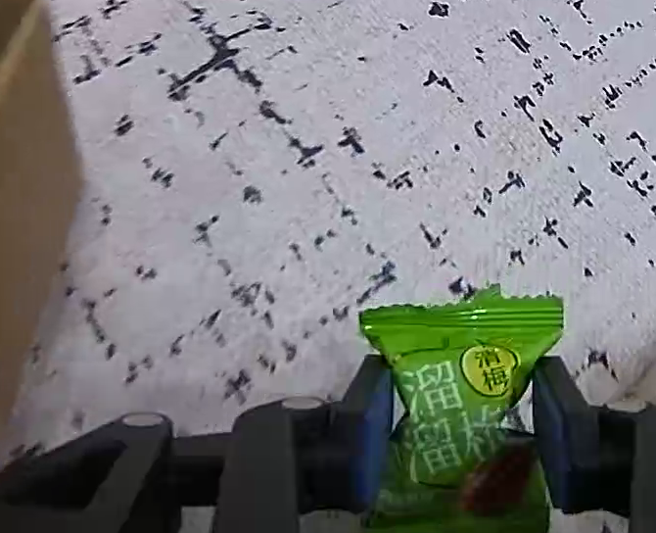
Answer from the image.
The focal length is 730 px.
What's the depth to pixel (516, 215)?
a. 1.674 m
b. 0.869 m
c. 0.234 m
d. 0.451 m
c.
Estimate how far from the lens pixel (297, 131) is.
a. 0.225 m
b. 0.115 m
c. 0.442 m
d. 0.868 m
a.
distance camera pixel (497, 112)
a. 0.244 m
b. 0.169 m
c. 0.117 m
a.
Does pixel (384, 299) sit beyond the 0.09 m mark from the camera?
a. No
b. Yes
b.
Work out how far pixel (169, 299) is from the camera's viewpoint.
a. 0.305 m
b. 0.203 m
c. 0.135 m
b.
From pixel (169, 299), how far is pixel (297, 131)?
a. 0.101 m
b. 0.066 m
b.
